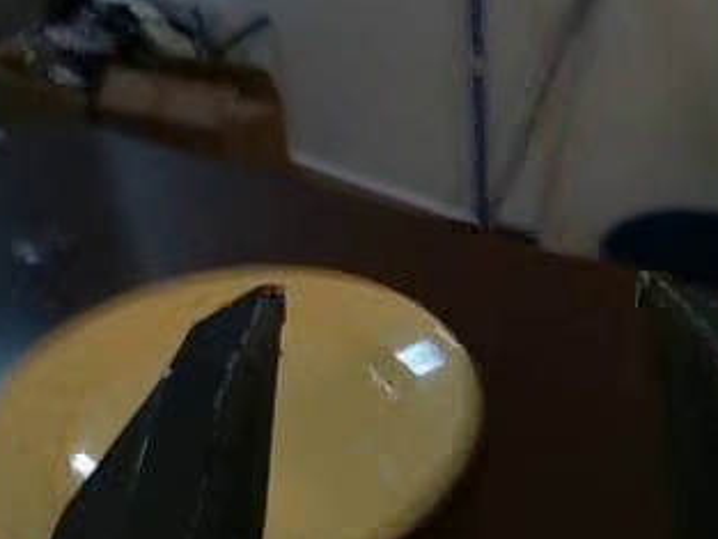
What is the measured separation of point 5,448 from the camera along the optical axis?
0.41 meters

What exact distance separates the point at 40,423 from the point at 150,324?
0.07m

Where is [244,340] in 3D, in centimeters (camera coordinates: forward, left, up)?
(9.6, 1.2, -0.7)

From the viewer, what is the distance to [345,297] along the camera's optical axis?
46.9 cm

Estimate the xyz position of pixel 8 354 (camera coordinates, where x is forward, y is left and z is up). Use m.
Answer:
(0.506, 0.187, -0.045)

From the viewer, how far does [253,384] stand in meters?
0.10

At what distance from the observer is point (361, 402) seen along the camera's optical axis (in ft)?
1.40

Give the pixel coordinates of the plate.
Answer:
[352,439]

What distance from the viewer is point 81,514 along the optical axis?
0.257 feet

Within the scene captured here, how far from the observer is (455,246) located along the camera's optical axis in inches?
21.94

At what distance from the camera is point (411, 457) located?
381 millimetres

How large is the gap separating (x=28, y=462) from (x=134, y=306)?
97 millimetres

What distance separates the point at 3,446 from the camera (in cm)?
41.0
